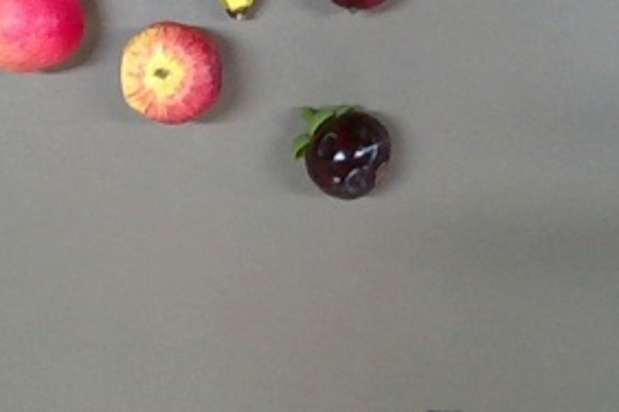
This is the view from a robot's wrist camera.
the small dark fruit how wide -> Approximately 6.4 centimetres
